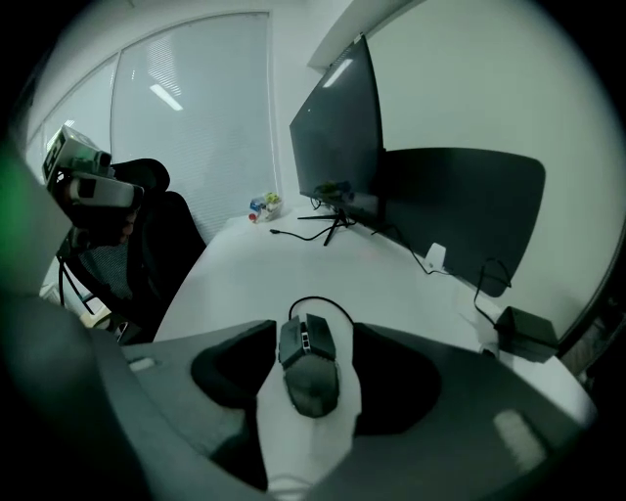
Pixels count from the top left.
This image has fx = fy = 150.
nearest to cam (the monitor at (x=337, y=127)|the point at (x=279, y=145)) = The monitor at (x=337, y=127)
estimated depth of the point at (x=243, y=316) = 23 centimeters
direct distance the point at (x=227, y=259)–the monitor at (x=337, y=127) = 46 centimeters
camera depth of the point at (x=364, y=188) = 29 centimeters
the point at (x=434, y=173) distance to camera = 23 centimeters
estimated 3D distance, the point at (x=270, y=229) to the point at (x=279, y=145) = 68 centimeters
lens-to-point at (x=227, y=259) distance = 40 centimeters
